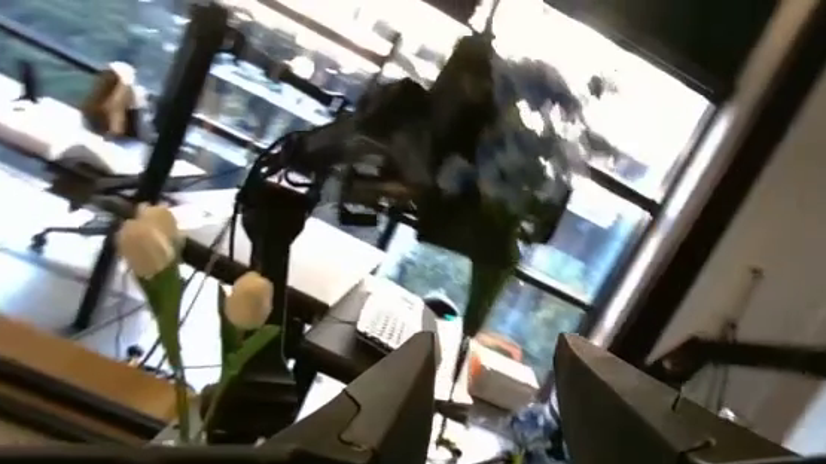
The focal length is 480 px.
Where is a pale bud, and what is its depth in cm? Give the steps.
Position in the image: (247, 305)
Edge pixels: (236, 326), (263, 278)
Span in the image = √((263 − 236)² + (326 − 278)²) = 55 px
Actual span ≈ 4.3 cm
Depth = focal length × actual span / span in the image = 480 × 4.3 / 55 = 37.5 cm
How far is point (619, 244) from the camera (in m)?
3.45
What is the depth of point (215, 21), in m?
0.83
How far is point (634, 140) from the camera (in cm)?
324.0
